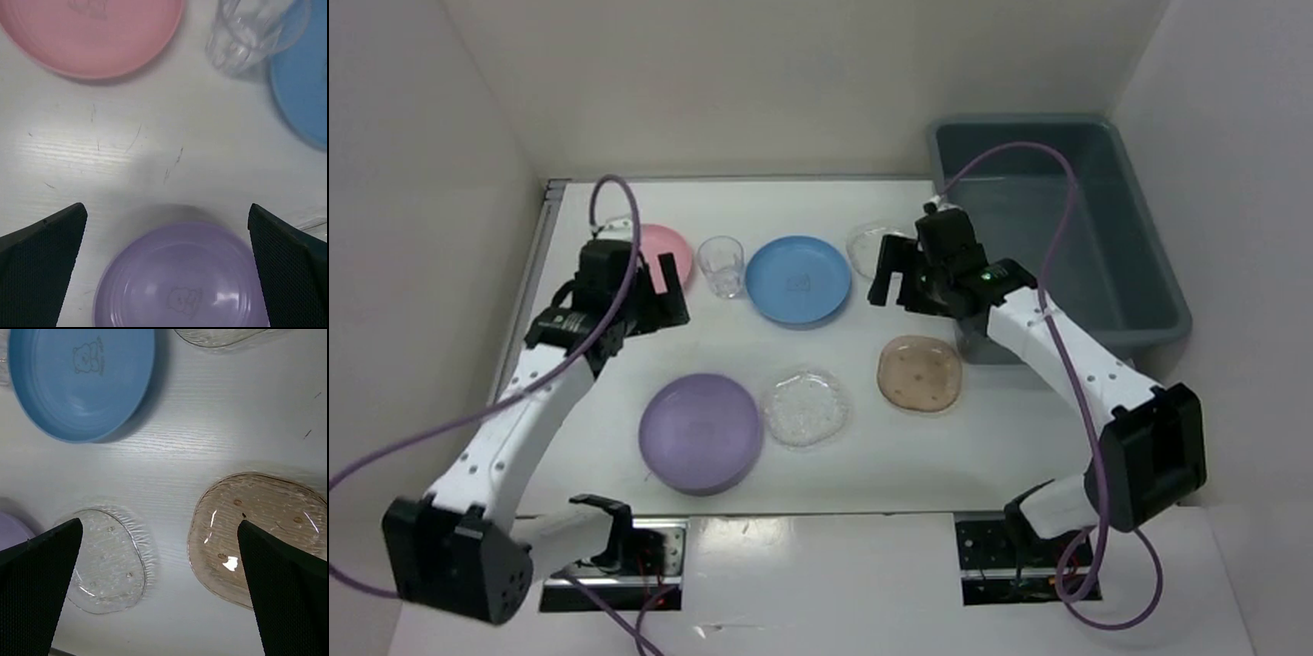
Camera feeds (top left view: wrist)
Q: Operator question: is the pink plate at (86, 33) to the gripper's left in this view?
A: yep
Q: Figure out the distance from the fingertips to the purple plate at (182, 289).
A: 208 millimeters.
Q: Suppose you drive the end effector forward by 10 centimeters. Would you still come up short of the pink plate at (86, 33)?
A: yep
